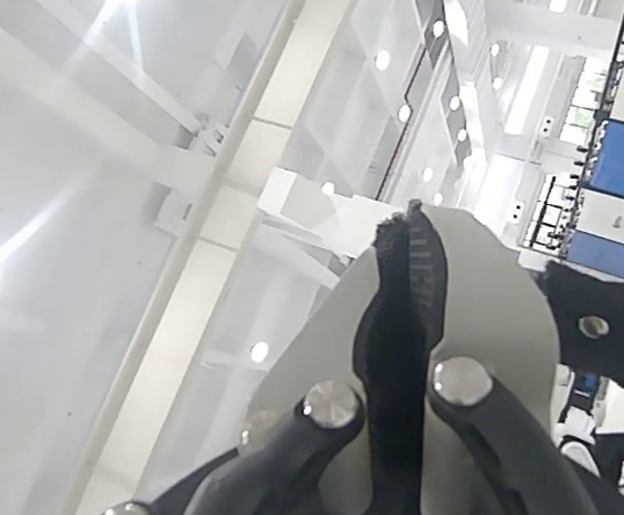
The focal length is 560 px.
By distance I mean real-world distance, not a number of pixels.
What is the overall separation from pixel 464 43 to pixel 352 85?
6.192 ft

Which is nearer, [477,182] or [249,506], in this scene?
[249,506]

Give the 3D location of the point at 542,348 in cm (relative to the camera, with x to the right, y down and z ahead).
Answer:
(4.0, 1.6, 9.1)

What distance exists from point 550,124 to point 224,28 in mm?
3855

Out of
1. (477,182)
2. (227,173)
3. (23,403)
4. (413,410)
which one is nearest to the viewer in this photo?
(413,410)

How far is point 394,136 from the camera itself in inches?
266.89

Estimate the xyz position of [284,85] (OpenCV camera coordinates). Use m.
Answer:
(-0.220, -1.491, 4.931)

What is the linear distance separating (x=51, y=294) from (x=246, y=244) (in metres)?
1.456

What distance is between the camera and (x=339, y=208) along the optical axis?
5156 millimetres

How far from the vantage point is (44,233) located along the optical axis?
13.350ft

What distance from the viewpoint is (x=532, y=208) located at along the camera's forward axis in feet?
20.187

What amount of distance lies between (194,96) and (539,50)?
4.334m

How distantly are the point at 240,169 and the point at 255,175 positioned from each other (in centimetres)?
15.0

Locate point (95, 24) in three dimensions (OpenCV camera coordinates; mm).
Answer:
(-1428, -1544, 3900)

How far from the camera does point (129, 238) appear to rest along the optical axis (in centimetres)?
461.0

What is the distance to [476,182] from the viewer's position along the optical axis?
6764mm

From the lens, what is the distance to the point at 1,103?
11.866 ft

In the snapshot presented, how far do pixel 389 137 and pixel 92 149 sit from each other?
3597 millimetres

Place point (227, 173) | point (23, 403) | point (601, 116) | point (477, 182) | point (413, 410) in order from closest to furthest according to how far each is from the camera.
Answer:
point (413, 410) < point (601, 116) < point (23, 403) < point (227, 173) < point (477, 182)

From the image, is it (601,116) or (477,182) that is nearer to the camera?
(601,116)

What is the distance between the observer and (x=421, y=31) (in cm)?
651.2

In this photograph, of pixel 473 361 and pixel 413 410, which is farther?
pixel 413 410

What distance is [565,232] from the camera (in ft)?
17.449
